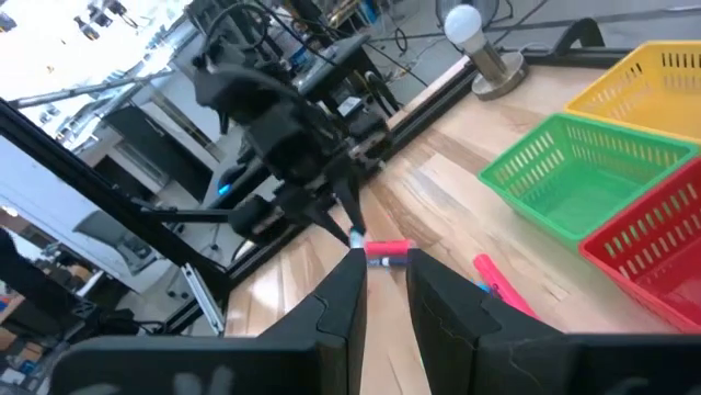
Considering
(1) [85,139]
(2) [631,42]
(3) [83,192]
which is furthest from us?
(1) [85,139]

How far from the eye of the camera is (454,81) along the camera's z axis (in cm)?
72.8

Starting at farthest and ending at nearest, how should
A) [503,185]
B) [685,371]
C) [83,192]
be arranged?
1. [83,192]
2. [503,185]
3. [685,371]

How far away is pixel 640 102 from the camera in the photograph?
38.6 centimetres

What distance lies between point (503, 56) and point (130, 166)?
449.2cm

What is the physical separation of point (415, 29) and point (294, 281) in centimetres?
440.6

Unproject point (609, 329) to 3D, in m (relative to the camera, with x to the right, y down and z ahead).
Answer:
(0.194, 0.098, 0.265)

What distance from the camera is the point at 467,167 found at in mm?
525

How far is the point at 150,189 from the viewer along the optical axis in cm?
425.7

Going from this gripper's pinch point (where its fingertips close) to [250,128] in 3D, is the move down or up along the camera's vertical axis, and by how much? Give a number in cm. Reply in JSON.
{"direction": "up", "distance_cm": 8.2}

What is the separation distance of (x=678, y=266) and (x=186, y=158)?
4137 mm

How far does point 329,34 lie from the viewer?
142.2 cm

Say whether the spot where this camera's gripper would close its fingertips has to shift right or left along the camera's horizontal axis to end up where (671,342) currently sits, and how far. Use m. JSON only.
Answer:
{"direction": "right", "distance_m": 0.022}

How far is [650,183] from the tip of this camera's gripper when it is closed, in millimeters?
264

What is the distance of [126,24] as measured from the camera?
3.765m

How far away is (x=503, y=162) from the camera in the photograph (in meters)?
0.397

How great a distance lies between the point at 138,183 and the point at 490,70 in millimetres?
4610

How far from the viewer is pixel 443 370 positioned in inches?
2.99

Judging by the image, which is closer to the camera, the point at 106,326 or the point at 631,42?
the point at 106,326

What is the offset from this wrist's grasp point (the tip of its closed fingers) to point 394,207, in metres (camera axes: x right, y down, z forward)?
(0.059, -0.005, 0.462)

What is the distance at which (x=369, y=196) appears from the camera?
651mm

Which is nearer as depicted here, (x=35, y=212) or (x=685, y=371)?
(x=685, y=371)

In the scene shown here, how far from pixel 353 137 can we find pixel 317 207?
8.1 cm

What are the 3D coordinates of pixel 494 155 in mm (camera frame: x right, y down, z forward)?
(202, -62, 502)

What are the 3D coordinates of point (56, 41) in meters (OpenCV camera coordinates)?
(-2.947, -1.579, 3.522)

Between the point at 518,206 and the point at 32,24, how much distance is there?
15.588ft

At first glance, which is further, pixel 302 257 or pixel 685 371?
pixel 302 257
